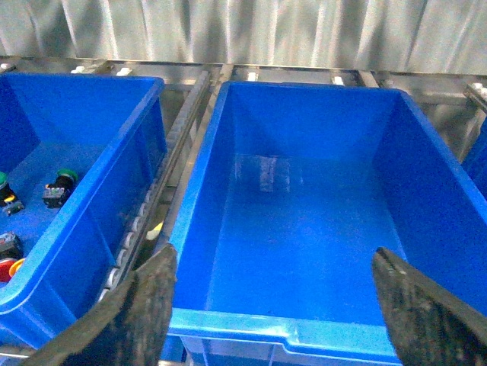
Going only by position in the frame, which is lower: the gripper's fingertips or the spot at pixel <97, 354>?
the spot at pixel <97, 354>
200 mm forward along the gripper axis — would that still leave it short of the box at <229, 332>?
no
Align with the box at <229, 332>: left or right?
left
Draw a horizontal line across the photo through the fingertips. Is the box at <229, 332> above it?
no
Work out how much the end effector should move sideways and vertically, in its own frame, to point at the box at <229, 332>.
left by 19 mm, then down by 143 mm
